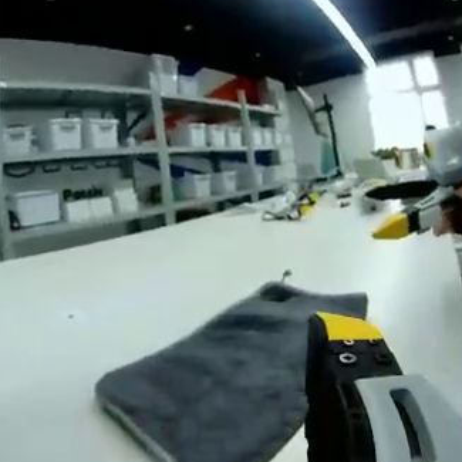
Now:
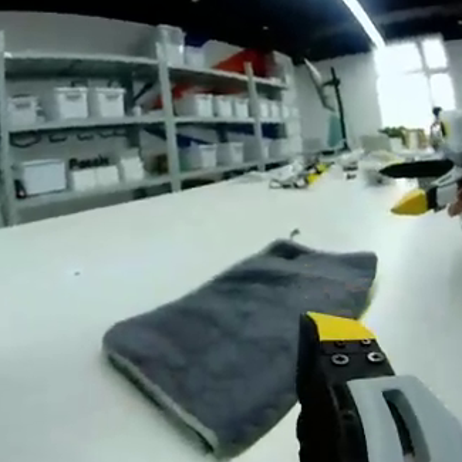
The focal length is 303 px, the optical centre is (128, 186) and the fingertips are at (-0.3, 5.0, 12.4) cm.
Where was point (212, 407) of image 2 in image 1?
[201, 456]
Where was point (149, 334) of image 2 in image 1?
[140, 384]
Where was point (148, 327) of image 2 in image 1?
[139, 377]
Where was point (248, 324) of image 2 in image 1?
[240, 373]
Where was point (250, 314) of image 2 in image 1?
[243, 363]
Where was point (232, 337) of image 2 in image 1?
[224, 386]
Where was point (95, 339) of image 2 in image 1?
[88, 386]
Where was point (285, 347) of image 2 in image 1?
[274, 396]
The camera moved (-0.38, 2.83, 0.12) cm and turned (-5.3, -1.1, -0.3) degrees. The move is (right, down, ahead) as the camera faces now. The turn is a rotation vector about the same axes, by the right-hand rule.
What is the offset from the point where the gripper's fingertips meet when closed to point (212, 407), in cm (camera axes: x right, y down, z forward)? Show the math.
In image 1: (201, 456)
Lens distortion: too large to triangulate
Estimated depth ≈ 16.6 cm
Right of the camera ≈ 5.9 cm
Down from the camera ≈ 15.7 cm
Offset = (right, down, depth) - fingertips = (5.9, 15.7, 16.6) - (-0.3, 5.0, 12.4) = (6.2, 10.7, 4.2) cm
If I closed now, would that point be between the fingertips? no
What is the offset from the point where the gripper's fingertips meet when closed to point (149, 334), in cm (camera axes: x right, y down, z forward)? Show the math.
In image 1: (140, 384)
Lens distortion: too large to triangulate
Estimated depth ≈ 26.9 cm
Right of the camera ≈ 2.1 cm
Down from the camera ≈ 14.4 cm
Offset = (right, down, depth) - fingertips = (2.1, 14.4, 26.9) - (-0.3, 5.0, 12.4) = (2.4, 9.4, 14.5) cm
If I closed now, would that point be between the fingertips? no
